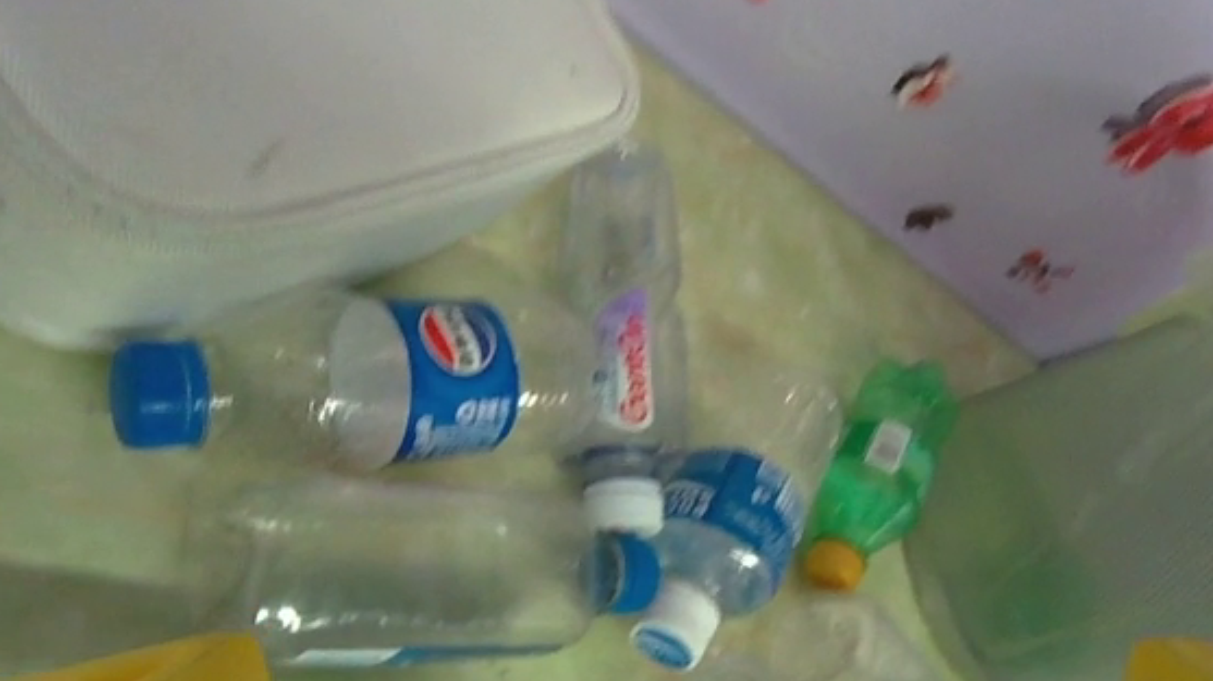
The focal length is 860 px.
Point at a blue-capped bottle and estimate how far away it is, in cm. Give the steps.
Position in the image: (336, 379)
Edge pixels: (112, 398), (594, 358)
Size in the image = √((594 − 112)² + (398 − 358)²) = 484 px
Actual size ≈ 15.5 cm
Depth = focal length × actual size / size in the image = 860 × 15.5 / 484 = 27.5 cm
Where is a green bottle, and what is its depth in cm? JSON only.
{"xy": [902, 418], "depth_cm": 49.5}
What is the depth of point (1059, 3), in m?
0.523
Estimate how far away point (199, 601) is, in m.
0.249
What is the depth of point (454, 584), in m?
0.256
